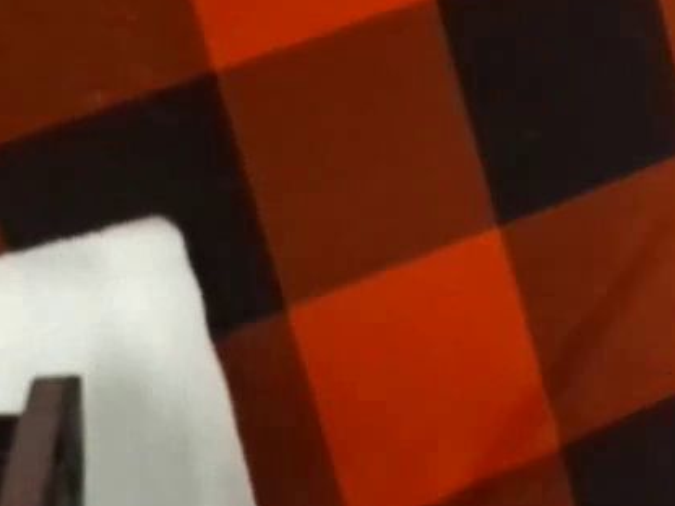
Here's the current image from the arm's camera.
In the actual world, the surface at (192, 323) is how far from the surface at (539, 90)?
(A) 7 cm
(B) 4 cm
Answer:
A
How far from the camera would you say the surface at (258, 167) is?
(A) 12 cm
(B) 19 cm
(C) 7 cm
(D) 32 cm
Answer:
B
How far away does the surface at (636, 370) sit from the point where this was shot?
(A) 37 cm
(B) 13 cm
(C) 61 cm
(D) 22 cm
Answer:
D
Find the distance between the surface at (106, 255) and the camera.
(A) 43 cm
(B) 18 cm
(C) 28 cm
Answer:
B
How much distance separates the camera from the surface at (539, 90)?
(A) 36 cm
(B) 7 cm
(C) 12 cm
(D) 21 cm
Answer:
D
